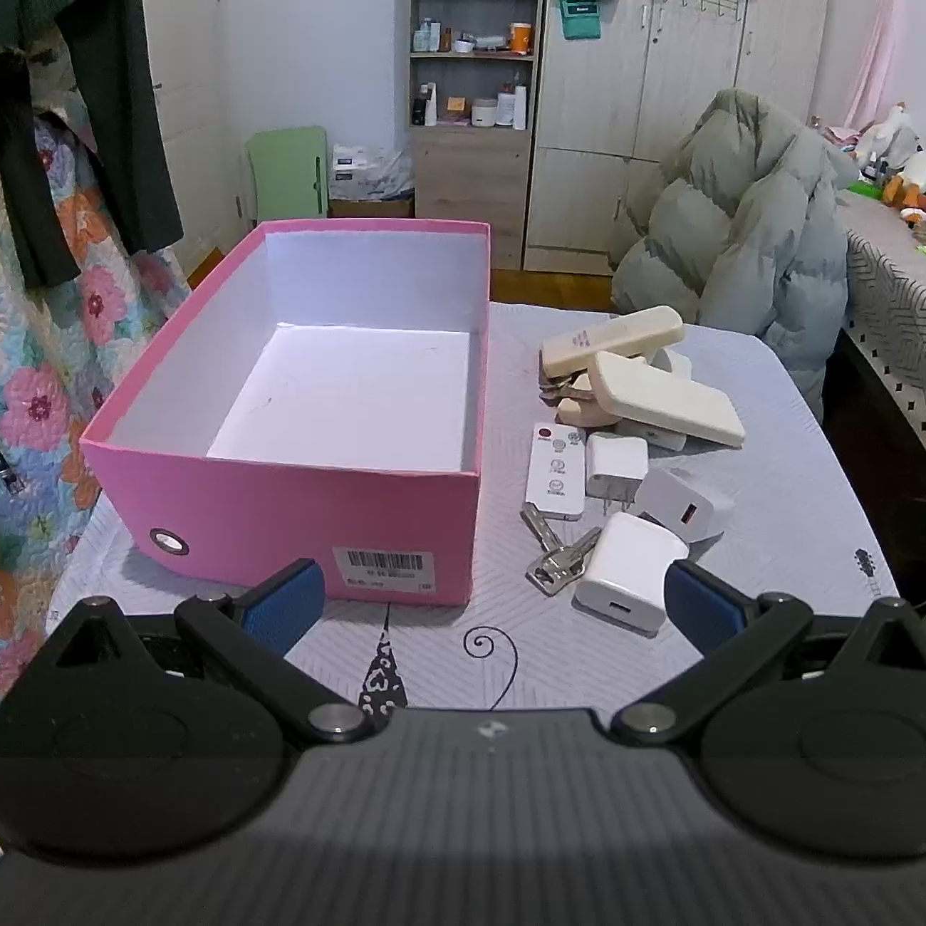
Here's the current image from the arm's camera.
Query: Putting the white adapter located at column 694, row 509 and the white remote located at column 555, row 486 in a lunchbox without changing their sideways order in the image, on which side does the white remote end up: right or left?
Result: Left
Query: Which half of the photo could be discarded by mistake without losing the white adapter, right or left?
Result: Left
